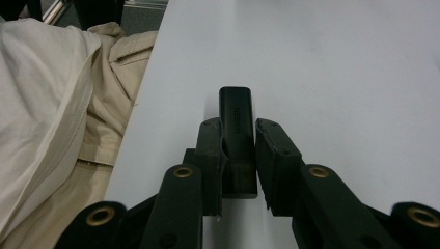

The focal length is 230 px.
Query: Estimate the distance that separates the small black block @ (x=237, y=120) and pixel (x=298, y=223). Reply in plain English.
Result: Approximately 4.8 centimeters.
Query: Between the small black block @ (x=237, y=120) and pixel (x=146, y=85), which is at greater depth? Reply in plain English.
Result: Pixel (x=146, y=85) is further away.
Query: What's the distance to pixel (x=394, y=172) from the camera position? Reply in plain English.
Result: About 12.7 centimeters from the camera.
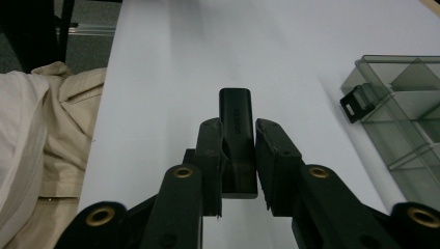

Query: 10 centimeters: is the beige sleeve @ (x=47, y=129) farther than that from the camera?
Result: Yes.
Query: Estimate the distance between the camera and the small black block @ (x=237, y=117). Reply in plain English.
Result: 9.9 centimeters, roughly.
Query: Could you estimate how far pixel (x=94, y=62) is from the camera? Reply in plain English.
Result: It's roughly 106.7 centimeters from the lens.
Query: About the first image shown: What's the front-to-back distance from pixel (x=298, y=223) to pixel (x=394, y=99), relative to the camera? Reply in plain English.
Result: Estimated 8.6 centimeters.
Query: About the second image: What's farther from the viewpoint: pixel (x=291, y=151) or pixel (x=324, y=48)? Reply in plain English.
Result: Pixel (x=324, y=48) is deeper.
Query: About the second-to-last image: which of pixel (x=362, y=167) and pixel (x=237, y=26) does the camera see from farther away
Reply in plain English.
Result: pixel (x=237, y=26)
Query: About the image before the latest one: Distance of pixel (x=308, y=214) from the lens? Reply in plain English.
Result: 6.4 centimeters from the camera.
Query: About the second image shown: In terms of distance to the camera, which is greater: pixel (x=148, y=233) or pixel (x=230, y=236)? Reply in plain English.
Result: My answer is pixel (x=230, y=236).
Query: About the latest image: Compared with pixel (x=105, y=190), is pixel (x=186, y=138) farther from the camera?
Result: Yes.
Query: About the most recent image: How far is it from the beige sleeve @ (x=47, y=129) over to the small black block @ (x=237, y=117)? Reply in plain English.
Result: 23.8 centimeters or so.
